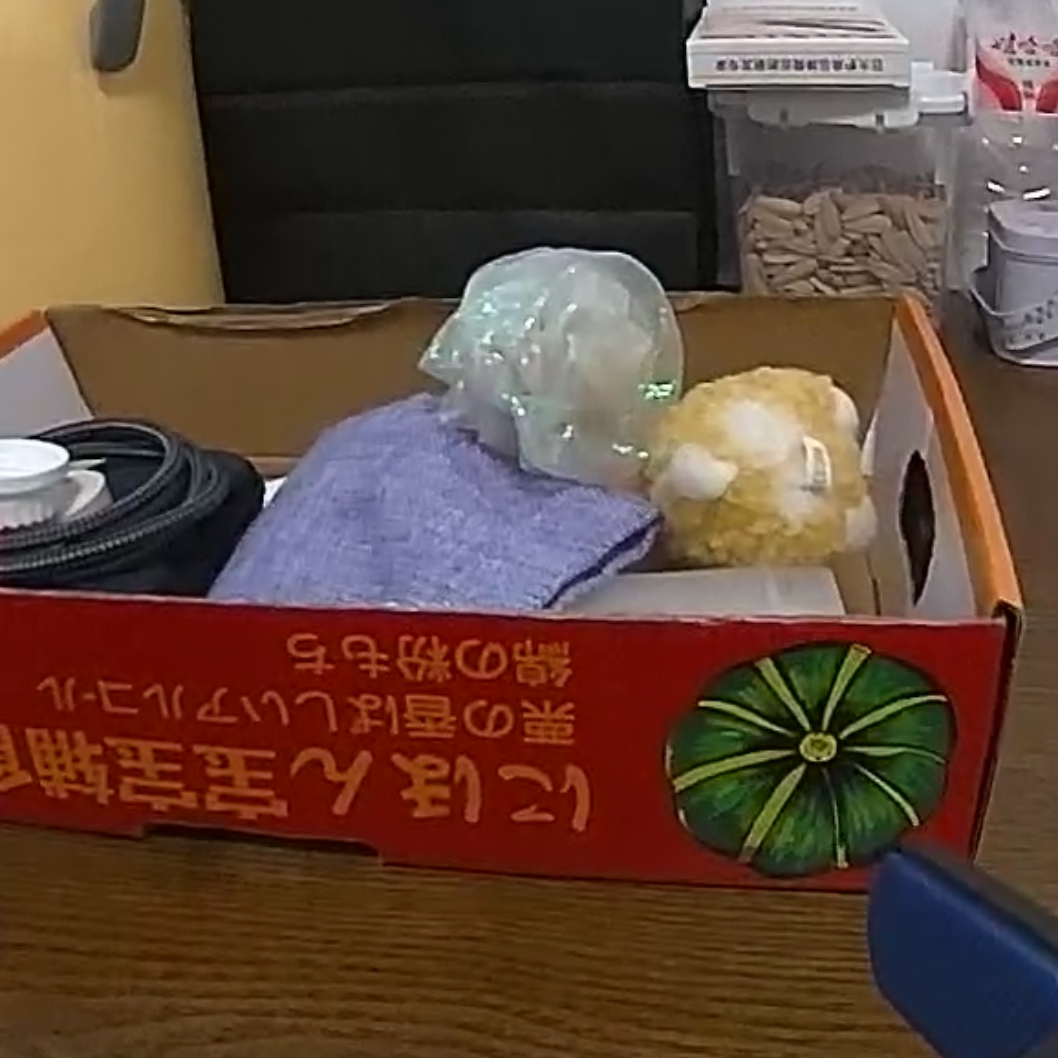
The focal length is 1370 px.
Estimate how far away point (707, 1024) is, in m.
0.253
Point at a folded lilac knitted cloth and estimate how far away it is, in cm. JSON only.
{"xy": [431, 513], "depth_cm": 34.5}
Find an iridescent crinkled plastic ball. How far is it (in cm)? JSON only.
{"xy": [559, 357], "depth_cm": 34.0}
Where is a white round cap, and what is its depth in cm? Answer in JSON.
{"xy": [10, 471], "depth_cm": 38.1}
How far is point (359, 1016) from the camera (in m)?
0.264
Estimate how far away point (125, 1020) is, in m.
0.267
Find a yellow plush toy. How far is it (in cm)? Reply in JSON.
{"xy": [769, 458], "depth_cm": 32.2}
